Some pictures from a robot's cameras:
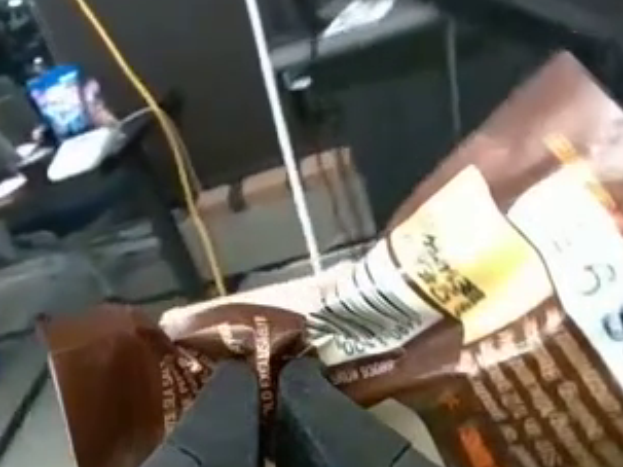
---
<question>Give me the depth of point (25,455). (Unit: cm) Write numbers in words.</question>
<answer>Two hundred centimetres.</answer>
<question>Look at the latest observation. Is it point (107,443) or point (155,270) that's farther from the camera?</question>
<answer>Point (155,270).</answer>
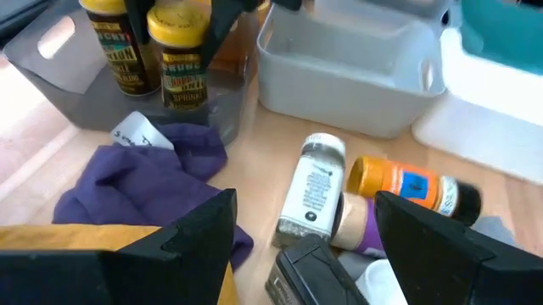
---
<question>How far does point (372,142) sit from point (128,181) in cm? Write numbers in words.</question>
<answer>Twenty-seven centimetres.</answer>
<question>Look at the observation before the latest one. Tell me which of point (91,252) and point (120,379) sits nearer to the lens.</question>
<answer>Point (120,379).</answer>
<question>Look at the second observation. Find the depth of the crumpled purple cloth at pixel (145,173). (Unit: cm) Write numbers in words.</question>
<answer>Twenty-three centimetres.</answer>
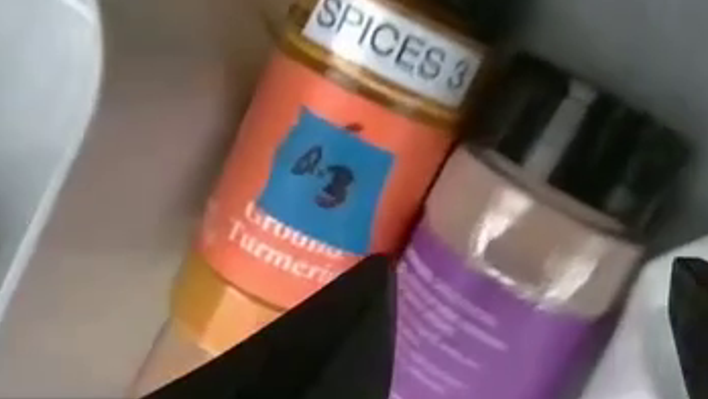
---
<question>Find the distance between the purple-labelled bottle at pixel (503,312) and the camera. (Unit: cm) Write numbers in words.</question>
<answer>Thirteen centimetres.</answer>
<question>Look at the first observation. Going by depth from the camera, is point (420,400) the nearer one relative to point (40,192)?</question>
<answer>Yes.</answer>
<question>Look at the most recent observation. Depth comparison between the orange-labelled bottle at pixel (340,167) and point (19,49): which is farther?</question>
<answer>Point (19,49).</answer>
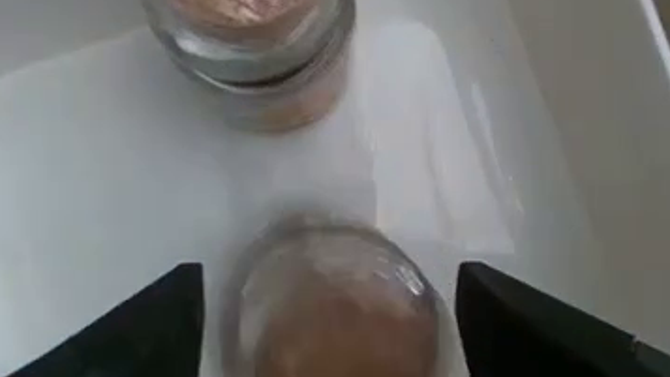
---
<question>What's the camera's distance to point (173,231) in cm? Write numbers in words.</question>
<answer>Sixteen centimetres.</answer>
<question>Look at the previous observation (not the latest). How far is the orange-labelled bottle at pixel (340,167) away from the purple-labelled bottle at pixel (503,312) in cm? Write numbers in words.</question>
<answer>Four centimetres.</answer>
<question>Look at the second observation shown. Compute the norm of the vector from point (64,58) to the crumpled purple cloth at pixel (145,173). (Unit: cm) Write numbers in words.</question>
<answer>Seventeen centimetres.</answer>
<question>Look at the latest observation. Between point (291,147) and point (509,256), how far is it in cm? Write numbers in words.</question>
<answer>Six centimetres.</answer>
